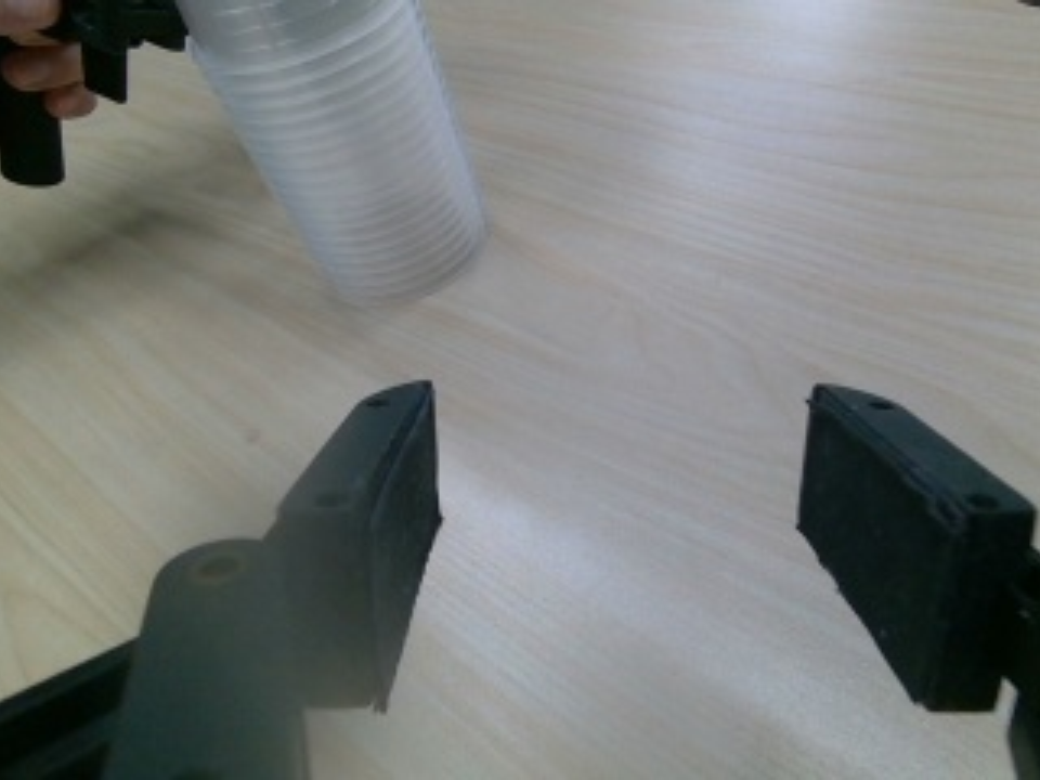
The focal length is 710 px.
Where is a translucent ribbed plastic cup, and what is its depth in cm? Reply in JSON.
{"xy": [323, 69], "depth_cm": 20.0}
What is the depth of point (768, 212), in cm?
25.2
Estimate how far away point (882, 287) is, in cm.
22.0
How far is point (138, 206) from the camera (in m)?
0.35
